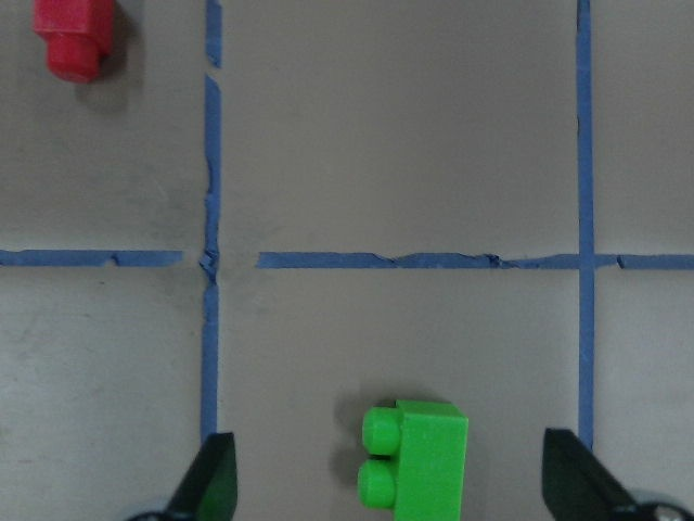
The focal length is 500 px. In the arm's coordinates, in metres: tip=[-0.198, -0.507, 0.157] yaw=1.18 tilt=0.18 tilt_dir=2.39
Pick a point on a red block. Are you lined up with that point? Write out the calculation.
Red block: pixel (76, 27)
Going straight down, the gripper lands at: (352, 367)
Offset right in the picture ≈ -0.154 m
Offset up in the picture ≈ 0.198 m
Picture right, in the arm's axes = (cos(yaw), sin(yaw)) = (cos(1.18), sin(1.18)) = (0.381, 0.925)
Picture up, in the arm's axes = (-sin(yaw), cos(yaw)) = (-0.925, 0.381)
Move = offset right × picture right + offset up × picture up = -0.154 × (0.381, 0.925) + 0.198 × (-0.925, 0.381) = (-0.242, -0.067) m
Target = tip + move = (-0.198, -0.507) + (-0.242, -0.067) = (-0.440, -0.574) m
Distance to move = √((-0.242)² + (-0.067)²) = 0.251 m
Lined up (within 0.02 m)? 0.251 ≥ 0.02, so no
